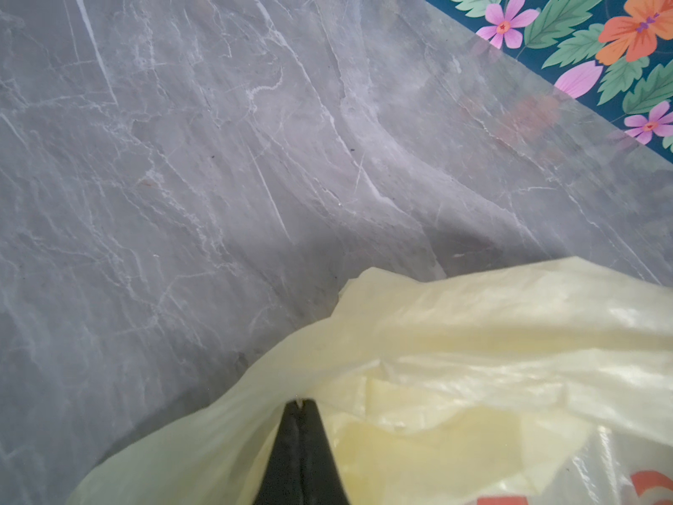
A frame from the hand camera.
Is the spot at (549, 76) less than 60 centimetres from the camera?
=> yes
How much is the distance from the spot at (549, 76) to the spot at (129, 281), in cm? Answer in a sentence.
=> distance from the spot at (549, 76) to the spot at (129, 281) is roughly 52.8 centimetres
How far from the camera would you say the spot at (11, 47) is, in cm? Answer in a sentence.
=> The z-distance from the camera to the spot at (11, 47) is 13.9 centimetres.
